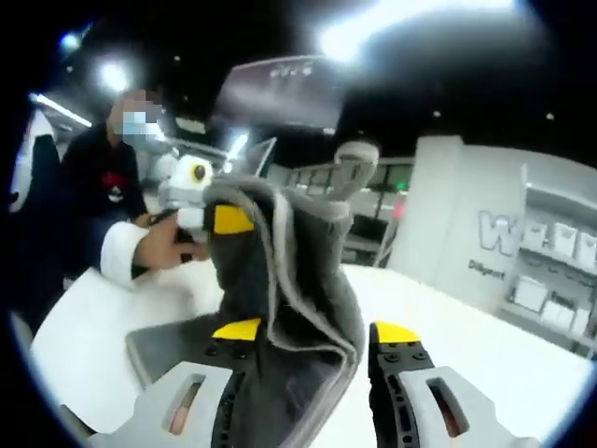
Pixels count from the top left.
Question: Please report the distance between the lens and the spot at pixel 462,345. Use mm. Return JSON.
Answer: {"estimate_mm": 290}

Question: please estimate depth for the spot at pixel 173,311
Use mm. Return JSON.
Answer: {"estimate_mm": 210}

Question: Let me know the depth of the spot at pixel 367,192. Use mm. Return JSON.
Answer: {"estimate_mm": 3987}

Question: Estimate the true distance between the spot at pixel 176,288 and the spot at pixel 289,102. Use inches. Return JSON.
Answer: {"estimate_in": 24.7}

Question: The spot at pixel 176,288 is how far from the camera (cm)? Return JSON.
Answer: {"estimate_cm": 26.9}

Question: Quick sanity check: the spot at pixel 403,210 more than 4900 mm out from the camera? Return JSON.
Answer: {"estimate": false}

